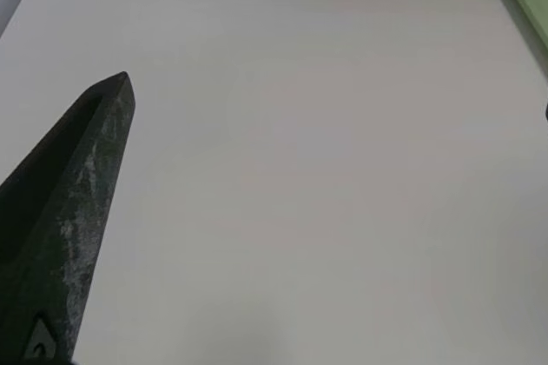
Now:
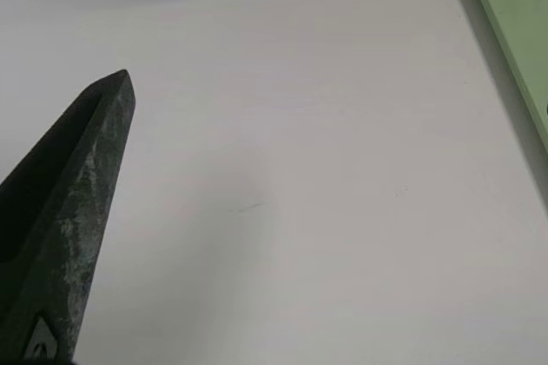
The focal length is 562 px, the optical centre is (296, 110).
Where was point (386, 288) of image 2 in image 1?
[441, 140]
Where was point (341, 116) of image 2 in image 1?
[414, 54]
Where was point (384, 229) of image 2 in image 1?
[441, 111]
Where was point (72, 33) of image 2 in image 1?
[237, 6]
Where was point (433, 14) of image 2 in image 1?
[484, 9]
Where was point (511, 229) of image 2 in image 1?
[536, 118]
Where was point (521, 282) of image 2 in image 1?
[542, 145]
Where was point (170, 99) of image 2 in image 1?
[298, 39]
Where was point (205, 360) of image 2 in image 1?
[310, 164]
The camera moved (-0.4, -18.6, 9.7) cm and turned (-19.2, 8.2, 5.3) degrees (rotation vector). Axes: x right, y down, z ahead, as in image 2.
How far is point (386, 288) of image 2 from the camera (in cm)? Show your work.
In image 1: (441, 140)
Lens distortion: small
Without the rotation = (441, 140) rotated by (19.2, -8.2, -5.3) degrees = (355, -61)
Disparity in y = -61 − 288 = -349 px
Pixels from centre = -61 − 110 = -171 px
Depth = (focal length × move down − pixels from centre × move ahead) / disparity = (562 × (-18.6) − (-171) × 9.7) / (-349) = (-10453.2 − (-1658.7)) / (-349) = -8794.5 / (-349) = 25.2 cm
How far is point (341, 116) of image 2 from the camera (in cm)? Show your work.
In image 1: (414, 54)
Lens distortion: small
Without the rotation = (414, 54) rotated by (19.2, -8.2, -5.3) degrees = (323, -156)
Disparity in y = -156 − 116 = -272 px
Pixels from centre = -156 − 110 = -266 px
Depth = (focal length × move down − pixels from centre × move ahead) / disparity = (562 × (-18.6) − (-266) × 9.7) / (-272) = (-10453.2 − (-2580.2)) / (-272) = -7873 / (-272) = 28.9 cm
